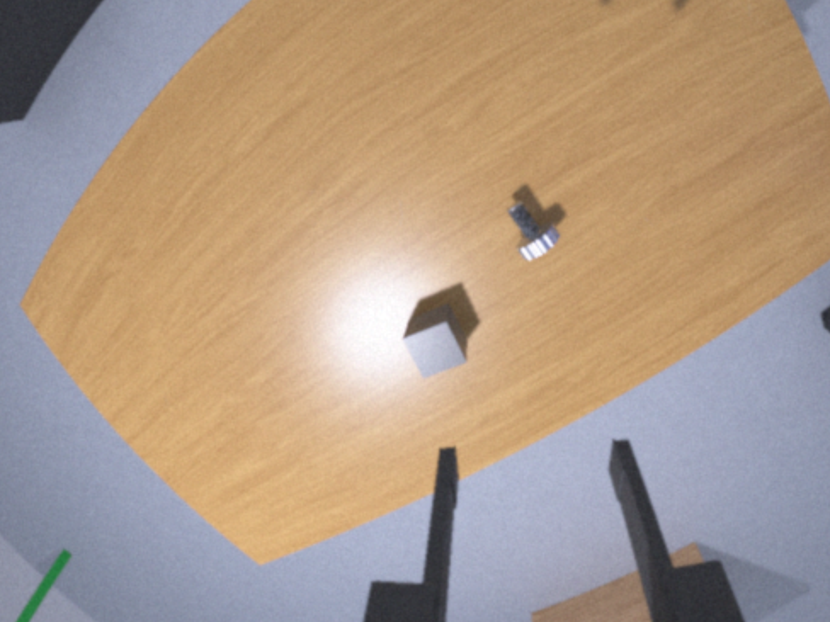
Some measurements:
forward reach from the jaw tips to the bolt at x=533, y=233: 27.9cm
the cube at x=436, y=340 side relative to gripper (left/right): left
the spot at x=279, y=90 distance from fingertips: 38.2cm
